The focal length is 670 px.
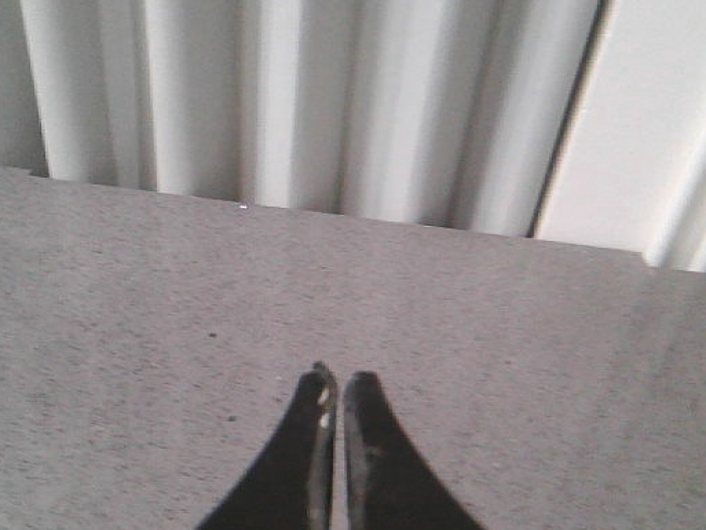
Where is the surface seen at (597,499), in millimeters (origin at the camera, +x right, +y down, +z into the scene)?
(169, 161, 480)

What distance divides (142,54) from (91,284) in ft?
0.803

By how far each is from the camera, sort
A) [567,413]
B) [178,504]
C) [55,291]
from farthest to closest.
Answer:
[55,291], [567,413], [178,504]

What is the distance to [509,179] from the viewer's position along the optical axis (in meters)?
0.705

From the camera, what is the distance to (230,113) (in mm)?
718

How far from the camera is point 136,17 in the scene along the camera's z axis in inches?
25.81

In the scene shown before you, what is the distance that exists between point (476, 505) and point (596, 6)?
0.435 meters

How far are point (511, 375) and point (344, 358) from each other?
5.45 inches

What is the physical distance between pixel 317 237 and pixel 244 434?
0.259 metres

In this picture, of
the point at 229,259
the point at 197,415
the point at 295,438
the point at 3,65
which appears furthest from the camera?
the point at 3,65

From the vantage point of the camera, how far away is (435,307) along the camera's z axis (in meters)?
0.625

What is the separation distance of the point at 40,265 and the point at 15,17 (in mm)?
274

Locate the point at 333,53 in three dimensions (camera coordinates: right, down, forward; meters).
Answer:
(-0.019, -0.210, 0.659)

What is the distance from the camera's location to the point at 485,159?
709 millimetres

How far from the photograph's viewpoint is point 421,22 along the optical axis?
62.0 centimetres

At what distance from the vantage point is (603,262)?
70.8 cm

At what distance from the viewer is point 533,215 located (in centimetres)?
73.4

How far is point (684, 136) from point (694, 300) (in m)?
0.159

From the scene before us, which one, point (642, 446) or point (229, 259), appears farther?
point (229, 259)

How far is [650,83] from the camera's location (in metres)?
0.617

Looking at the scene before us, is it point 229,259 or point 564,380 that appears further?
point 229,259

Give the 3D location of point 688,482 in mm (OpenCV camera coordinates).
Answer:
(240, 155, 499)
